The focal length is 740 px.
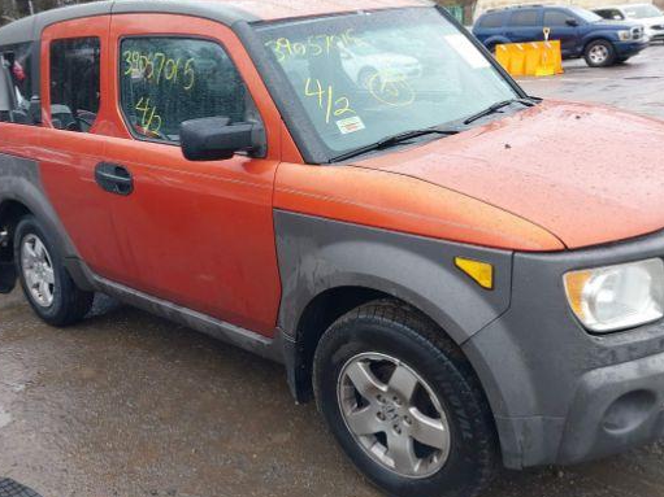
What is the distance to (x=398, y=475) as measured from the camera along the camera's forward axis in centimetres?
289

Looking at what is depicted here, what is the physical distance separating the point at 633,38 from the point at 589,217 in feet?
61.7

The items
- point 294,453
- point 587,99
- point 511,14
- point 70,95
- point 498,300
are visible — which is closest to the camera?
point 498,300

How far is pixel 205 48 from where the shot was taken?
3.26 m

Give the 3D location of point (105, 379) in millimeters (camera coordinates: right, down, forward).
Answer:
(-1278, 741, 4157)

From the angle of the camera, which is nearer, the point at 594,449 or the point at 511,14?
the point at 594,449

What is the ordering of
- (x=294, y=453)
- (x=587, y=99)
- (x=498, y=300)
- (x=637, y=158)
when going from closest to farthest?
(x=498, y=300)
(x=637, y=158)
(x=294, y=453)
(x=587, y=99)

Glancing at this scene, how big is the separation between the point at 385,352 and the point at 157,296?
5.21ft

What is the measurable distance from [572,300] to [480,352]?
13.4 inches

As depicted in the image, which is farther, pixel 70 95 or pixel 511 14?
pixel 511 14

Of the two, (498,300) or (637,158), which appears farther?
(637,158)

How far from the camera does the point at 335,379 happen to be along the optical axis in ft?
9.66

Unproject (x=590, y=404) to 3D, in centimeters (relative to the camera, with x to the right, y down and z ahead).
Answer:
(81, 49, 234)

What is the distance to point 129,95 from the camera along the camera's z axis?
3.67m

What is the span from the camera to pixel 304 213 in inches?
112

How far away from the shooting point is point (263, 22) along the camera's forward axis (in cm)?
320

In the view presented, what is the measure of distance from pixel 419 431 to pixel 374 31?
1873mm

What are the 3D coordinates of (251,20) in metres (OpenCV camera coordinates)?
(-0.35, -1.00, 3.18)

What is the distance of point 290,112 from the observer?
2965mm

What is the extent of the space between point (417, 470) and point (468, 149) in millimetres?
1250

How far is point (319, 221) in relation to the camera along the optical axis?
2818 mm

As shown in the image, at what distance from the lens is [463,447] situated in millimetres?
2606

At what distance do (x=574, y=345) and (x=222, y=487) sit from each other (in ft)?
5.41
